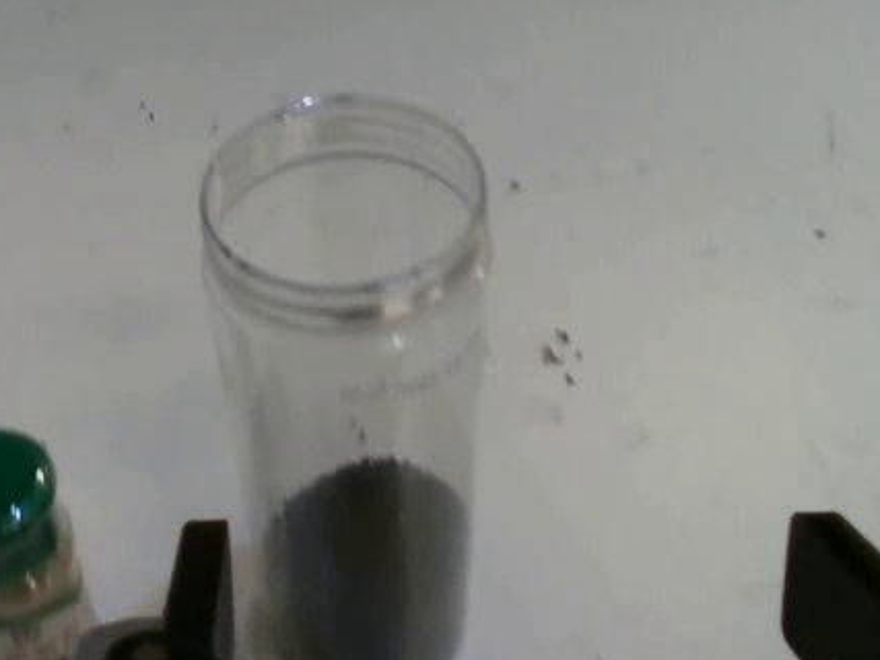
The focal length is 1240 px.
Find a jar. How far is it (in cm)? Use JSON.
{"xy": [345, 238], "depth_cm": 30.6}
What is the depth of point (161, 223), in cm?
53.4
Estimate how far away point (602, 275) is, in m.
0.49
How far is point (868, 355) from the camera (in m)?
0.45
